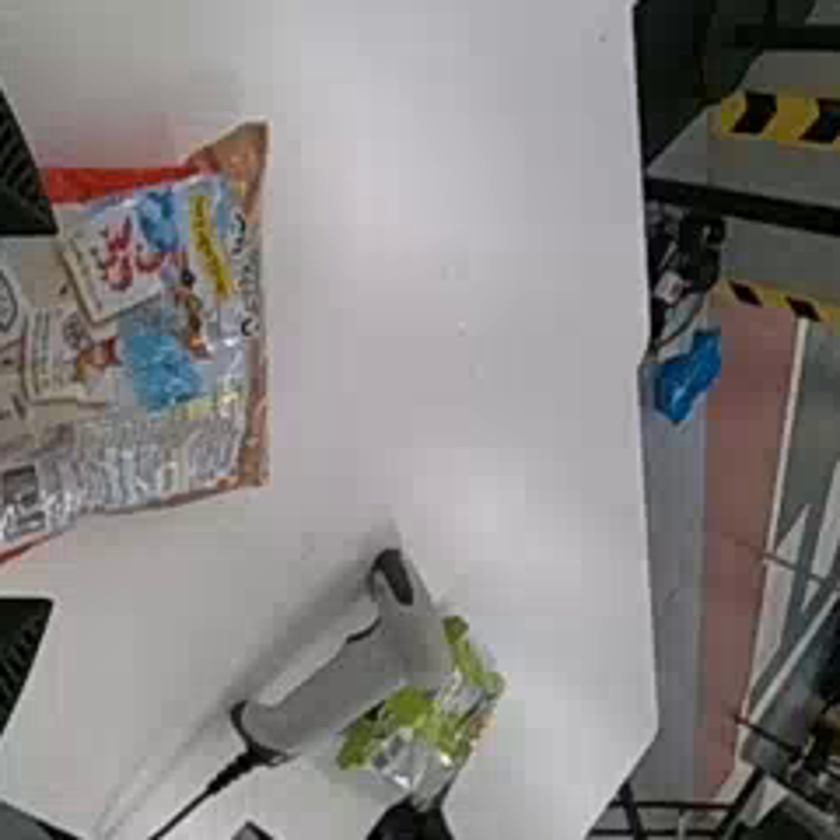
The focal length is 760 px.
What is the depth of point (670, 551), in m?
3.566
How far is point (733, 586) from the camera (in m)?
4.718
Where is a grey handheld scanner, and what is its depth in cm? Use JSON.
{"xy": [393, 656], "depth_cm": 48.0}
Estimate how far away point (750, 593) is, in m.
5.125
